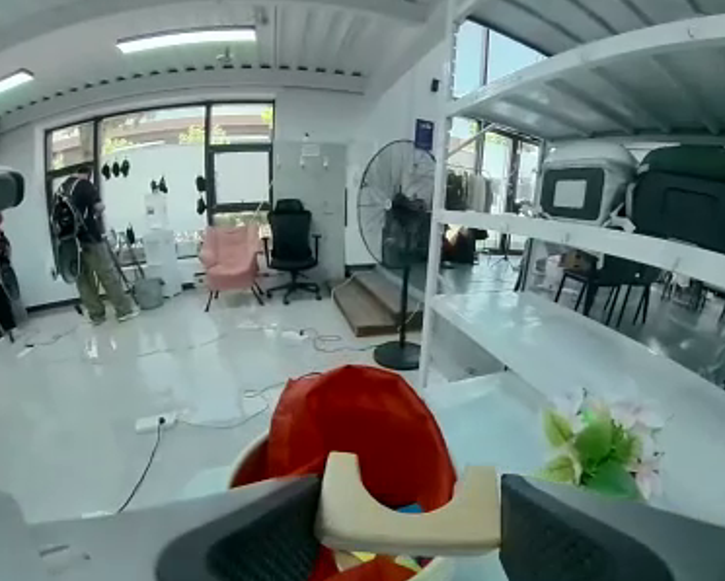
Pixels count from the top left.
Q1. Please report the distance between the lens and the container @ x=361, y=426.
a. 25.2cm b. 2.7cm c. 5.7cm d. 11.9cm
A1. a

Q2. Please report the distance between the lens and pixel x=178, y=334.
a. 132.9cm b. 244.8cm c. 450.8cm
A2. b

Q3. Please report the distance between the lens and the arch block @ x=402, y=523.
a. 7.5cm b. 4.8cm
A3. a

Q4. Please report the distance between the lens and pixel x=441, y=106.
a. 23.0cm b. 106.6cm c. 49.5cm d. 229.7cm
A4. b

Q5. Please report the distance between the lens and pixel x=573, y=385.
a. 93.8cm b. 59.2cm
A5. b

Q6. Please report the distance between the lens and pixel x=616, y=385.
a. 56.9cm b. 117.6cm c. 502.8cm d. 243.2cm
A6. a

